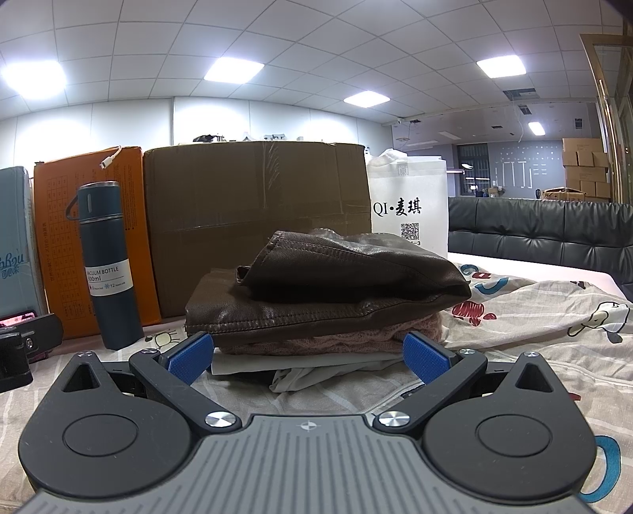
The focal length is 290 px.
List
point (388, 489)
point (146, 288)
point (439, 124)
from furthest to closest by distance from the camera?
point (439, 124) > point (146, 288) > point (388, 489)

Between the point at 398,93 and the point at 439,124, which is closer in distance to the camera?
the point at 398,93

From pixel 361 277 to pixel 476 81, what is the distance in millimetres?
4283

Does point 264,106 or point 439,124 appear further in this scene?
point 439,124

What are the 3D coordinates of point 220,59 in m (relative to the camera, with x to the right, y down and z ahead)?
(-0.953, -2.263, 2.617)

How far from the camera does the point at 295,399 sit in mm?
221

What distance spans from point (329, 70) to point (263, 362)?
12.658 feet

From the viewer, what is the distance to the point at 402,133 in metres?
5.306

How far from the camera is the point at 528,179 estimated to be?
4514 millimetres

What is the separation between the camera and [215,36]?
7.073ft

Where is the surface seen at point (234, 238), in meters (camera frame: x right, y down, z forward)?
(-0.119, -0.038, 0.473)

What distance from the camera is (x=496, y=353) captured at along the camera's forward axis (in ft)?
0.782

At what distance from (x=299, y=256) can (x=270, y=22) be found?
287.7 cm

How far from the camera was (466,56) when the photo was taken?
237.3 cm

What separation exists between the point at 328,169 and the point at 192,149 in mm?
247

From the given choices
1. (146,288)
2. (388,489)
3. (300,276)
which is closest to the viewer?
(388,489)

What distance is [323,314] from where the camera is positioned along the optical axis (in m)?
0.231

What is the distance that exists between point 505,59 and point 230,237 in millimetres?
3638

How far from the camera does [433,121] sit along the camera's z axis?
4.692m

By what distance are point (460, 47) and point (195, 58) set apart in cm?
290.0

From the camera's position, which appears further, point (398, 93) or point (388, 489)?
point (398, 93)

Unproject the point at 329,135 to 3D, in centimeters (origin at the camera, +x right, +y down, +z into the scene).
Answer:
(40.1, -216.2, 469.4)

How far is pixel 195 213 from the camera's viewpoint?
43.9 cm
